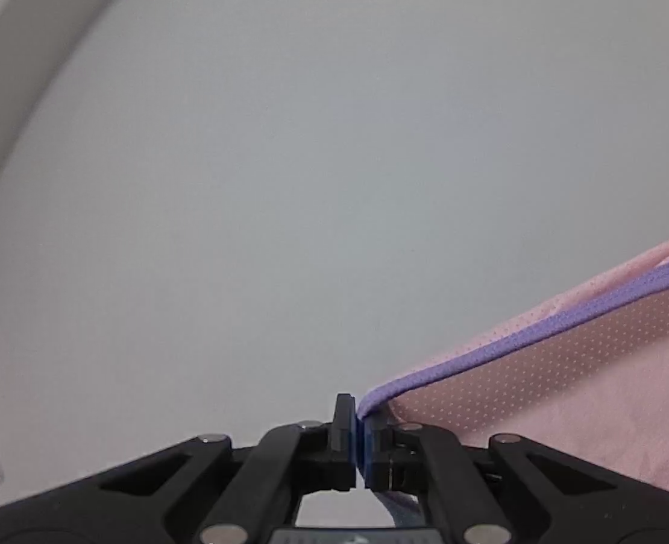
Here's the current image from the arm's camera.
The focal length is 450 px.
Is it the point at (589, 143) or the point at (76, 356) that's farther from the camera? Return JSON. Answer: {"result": "point at (76, 356)"}
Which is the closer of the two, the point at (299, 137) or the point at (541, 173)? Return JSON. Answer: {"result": "point at (541, 173)"}
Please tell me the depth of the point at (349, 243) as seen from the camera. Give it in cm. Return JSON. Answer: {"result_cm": 83}
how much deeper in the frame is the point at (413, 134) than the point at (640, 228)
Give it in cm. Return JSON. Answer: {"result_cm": 17}
